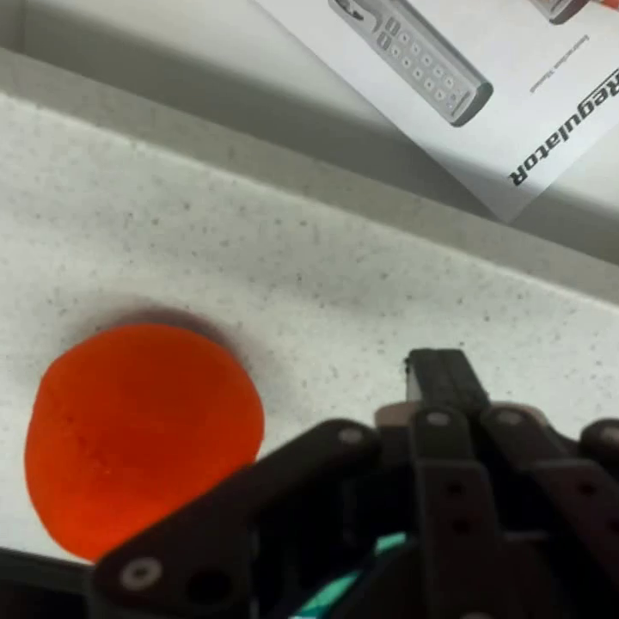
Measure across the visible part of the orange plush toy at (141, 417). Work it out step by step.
Physical size ≈ 7.8 cm
Endpoints: (28, 489), (235, 359)
Size in the image = √((235 − 28)² + (489 − 359)²) = 244 px
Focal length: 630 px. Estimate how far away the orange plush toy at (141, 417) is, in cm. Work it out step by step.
Distance from the camera = focal length × physical size / size in the image = 630 × 7.8 / 244 = 20.1 cm
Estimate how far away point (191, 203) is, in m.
0.20
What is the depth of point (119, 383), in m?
0.20
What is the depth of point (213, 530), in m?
0.10
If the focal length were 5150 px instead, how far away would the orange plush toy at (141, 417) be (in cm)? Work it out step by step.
Distance from the camera = focal length × physical size / size in the image = 5150 × 7.8 / 244 = 164.6 cm
